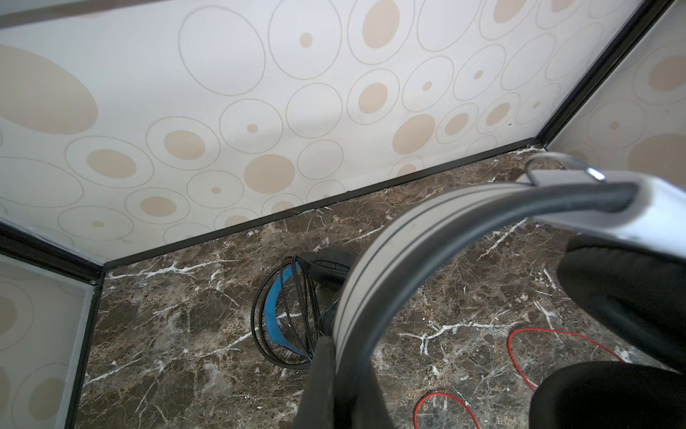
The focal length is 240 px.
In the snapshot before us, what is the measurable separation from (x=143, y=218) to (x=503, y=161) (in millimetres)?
849

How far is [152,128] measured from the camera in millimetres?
360

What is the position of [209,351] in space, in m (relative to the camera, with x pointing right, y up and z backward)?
(-0.235, -0.230, -0.430)

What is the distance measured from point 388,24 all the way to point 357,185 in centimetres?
33.0

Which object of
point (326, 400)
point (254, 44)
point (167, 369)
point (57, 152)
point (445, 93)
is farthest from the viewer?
point (445, 93)

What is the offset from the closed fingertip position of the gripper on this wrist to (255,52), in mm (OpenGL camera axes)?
(-115, 257, -231)

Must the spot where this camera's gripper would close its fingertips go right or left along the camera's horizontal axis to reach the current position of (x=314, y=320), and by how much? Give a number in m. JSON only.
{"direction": "left", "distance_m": 0.046}

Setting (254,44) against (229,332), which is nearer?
(254,44)

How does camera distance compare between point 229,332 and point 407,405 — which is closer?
point 407,405

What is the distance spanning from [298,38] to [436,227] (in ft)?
1.175

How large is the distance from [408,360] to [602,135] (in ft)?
2.237

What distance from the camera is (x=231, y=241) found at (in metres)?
0.538

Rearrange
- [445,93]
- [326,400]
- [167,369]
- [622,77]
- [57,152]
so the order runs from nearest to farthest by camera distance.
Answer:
[326,400], [57,152], [167,369], [445,93], [622,77]

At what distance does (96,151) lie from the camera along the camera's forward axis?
358mm

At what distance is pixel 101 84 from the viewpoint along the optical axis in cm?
29.9

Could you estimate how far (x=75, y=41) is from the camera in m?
0.262

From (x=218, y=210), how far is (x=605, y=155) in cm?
92.5

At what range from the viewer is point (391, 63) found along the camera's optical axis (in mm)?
400

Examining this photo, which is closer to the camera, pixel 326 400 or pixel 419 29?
pixel 326 400

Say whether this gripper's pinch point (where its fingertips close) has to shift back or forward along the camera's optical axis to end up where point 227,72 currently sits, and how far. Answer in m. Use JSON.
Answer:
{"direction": "forward", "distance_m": 0.240}

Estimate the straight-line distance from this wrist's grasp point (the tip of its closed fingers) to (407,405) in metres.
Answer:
0.387

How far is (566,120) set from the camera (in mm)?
632

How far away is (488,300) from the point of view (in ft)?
1.501

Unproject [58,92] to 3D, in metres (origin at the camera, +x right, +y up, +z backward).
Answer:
(-0.343, 0.138, -0.291)

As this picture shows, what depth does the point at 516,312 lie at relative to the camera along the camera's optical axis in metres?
0.447

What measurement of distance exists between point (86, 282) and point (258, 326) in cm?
40.8

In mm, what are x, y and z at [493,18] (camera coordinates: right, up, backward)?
(251, 299, -392)
